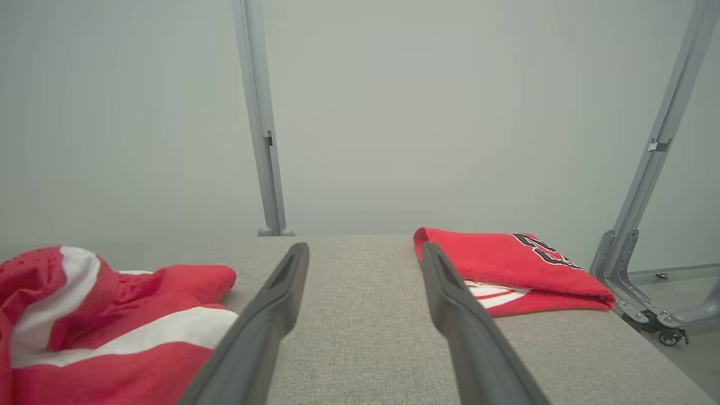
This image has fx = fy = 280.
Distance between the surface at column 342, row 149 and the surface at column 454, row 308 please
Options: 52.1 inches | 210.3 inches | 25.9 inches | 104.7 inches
25.9 inches
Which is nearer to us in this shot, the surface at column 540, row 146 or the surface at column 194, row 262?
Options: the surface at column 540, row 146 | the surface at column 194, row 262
the surface at column 194, row 262
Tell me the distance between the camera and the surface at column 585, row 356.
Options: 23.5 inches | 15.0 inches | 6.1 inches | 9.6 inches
9.6 inches
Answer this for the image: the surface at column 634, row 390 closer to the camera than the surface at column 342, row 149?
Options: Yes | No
Yes
